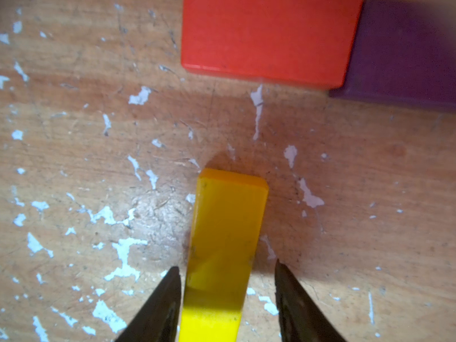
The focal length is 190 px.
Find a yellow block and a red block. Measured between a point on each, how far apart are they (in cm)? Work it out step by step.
Yellow block: at (231, 195), depth ≈ 7.7 cm
Red block: at (261, 40), depth ≈ 6.6 cm
Difference across the image ≈ 5.2 cm
Depth difference = 7.7 - 6.6 = 1.1 cm
Distance = sqrt(difference across the image^2 + depth difference^2) = sqrt(5.2^2 + 1.1^2) = 5.3 cm
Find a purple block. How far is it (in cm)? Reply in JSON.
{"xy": [409, 67], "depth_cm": 6.6}
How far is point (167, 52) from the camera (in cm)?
8.1
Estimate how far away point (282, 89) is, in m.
0.08
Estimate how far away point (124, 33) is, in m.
0.08
